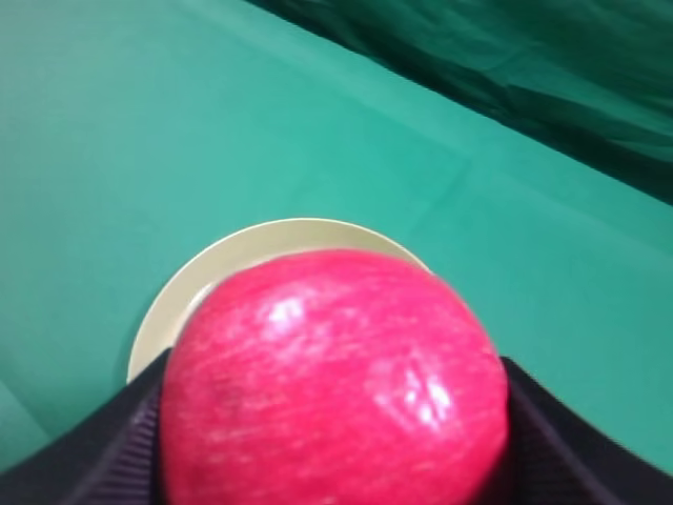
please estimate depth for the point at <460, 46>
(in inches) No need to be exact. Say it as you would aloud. eighteen inches
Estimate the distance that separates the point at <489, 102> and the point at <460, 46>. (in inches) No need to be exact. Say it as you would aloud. two inches
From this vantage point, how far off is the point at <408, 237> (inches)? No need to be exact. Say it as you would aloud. sixteen inches
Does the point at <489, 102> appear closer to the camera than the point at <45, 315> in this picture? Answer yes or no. no
